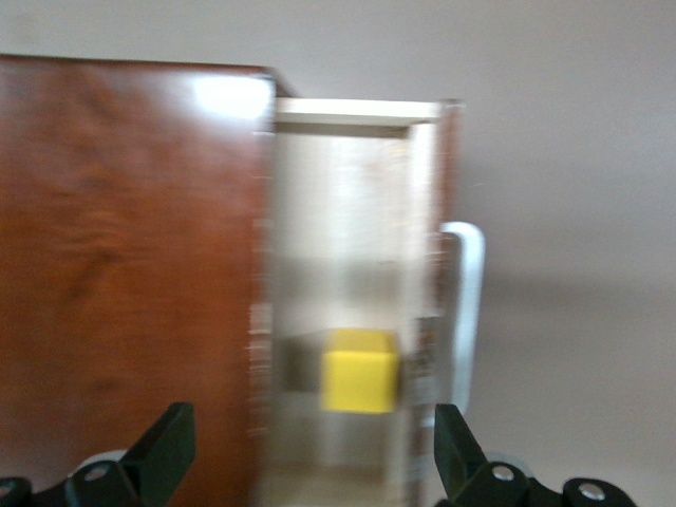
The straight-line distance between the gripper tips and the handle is 23.5 centimetres.
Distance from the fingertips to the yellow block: 14.8 centimetres.
